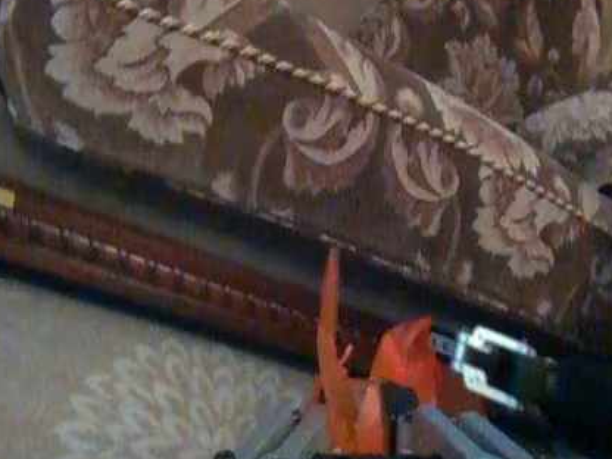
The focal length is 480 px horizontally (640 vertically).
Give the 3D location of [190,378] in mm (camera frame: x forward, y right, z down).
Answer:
(788, -186, 182)

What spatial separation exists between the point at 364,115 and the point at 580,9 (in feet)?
3.893

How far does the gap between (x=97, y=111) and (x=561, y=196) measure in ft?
2.393

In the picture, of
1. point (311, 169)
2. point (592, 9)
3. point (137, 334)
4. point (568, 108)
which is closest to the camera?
point (311, 169)

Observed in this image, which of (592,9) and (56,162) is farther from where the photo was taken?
(592,9)

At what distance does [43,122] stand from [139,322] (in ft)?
1.039

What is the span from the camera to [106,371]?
28.68 inches

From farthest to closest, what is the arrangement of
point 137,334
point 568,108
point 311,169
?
point 568,108 > point 137,334 > point 311,169

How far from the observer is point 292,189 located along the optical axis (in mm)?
668

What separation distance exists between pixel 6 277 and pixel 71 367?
183 millimetres

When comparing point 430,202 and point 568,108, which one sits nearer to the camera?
point 430,202

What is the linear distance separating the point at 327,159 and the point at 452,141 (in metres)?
0.201

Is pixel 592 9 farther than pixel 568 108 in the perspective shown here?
Yes

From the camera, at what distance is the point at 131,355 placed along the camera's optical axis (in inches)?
30.30

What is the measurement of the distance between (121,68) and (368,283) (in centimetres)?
47.3

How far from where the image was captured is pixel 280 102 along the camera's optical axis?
64.3 centimetres

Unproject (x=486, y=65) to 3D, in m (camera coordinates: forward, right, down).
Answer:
(1.347, 0.519, -0.355)

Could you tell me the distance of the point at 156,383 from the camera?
2.460ft

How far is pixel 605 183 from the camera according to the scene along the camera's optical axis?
1.099m

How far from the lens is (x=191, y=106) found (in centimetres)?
61.8

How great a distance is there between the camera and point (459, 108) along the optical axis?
2.536 ft

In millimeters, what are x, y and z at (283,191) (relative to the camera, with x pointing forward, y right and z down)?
(668, -31, -39)

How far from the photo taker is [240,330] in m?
0.811
